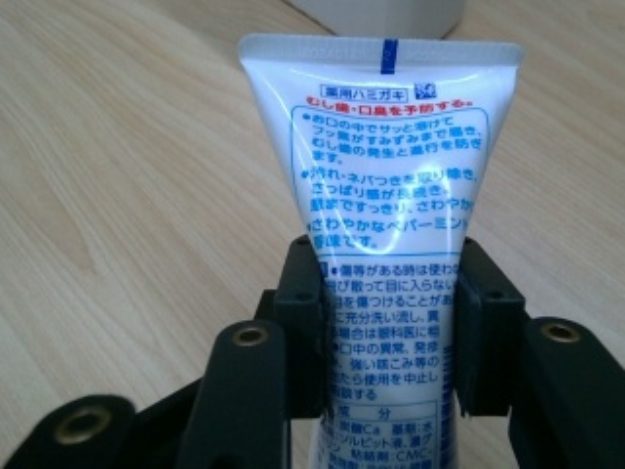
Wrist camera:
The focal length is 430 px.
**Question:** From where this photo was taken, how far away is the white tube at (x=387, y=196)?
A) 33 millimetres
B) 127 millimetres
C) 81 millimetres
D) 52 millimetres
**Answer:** C)

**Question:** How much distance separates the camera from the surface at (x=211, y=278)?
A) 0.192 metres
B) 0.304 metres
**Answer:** A)

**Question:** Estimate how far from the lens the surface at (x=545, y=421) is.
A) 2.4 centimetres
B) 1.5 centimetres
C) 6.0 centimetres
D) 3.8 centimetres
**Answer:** C)

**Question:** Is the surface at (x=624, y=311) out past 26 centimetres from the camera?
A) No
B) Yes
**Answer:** A)

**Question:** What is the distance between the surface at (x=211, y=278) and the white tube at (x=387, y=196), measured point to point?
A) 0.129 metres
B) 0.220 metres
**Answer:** A)

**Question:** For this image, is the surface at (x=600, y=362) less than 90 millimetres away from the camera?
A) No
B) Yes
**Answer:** B)

